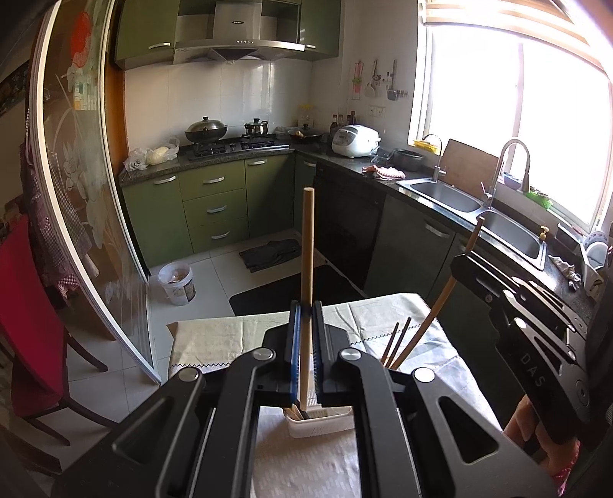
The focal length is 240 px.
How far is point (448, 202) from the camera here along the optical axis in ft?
3.621

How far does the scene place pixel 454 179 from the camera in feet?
3.825

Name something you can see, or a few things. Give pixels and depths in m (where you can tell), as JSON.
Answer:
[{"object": "glass sliding door", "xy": [84, 191]}, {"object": "pale wooden chopstick", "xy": [307, 245]}, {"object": "red chair", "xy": [31, 306]}, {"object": "pale cloth", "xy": [215, 341], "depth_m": 0.443}, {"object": "white slotted basket", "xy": [322, 423], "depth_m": 0.222}, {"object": "double sink", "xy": [448, 195], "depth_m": 1.121}]

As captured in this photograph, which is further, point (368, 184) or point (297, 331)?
point (368, 184)

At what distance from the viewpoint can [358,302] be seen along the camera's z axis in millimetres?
554

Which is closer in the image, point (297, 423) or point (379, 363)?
point (379, 363)

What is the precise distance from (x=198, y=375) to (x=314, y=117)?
238.0 centimetres

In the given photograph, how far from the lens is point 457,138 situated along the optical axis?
118.4 cm

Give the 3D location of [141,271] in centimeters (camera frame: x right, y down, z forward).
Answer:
(-117.1, 14.5, 139.6)

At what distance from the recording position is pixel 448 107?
1.150m

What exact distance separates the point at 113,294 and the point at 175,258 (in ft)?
2.932

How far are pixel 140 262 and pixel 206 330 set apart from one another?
1351 mm

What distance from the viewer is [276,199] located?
184.5cm

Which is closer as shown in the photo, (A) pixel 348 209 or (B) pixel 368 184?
(B) pixel 368 184

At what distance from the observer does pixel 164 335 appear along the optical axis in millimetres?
1192

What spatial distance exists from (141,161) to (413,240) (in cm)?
178.8

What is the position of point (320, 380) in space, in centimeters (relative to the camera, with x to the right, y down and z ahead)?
(0.5, 4.3, 7.1)

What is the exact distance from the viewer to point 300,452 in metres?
0.271
